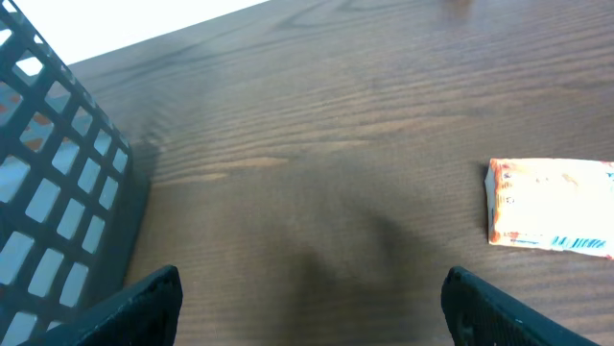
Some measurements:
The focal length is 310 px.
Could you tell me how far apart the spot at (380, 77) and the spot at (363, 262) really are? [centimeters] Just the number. 19.5
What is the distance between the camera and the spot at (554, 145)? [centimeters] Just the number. 22.8
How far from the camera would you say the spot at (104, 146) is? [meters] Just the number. 0.244
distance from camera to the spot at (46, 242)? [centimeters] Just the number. 18.1
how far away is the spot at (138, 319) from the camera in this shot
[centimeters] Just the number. 7.7
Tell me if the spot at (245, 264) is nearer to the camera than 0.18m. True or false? False
